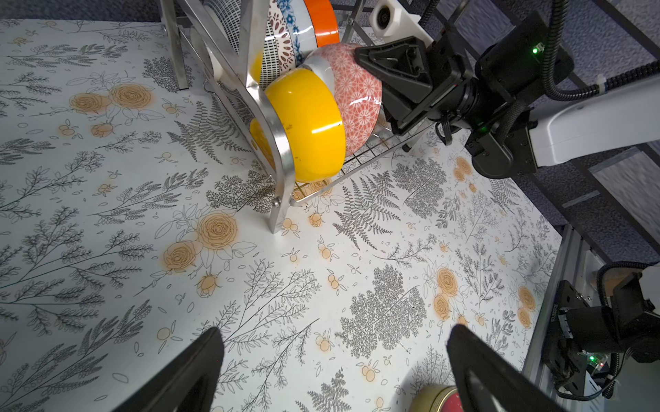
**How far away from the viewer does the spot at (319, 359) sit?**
24.1cm

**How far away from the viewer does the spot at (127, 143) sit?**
25.9cm

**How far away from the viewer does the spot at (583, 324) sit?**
38.0cm

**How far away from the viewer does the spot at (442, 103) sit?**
24.3cm

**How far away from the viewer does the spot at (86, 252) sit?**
20.5cm

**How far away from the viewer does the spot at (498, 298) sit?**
38.4cm

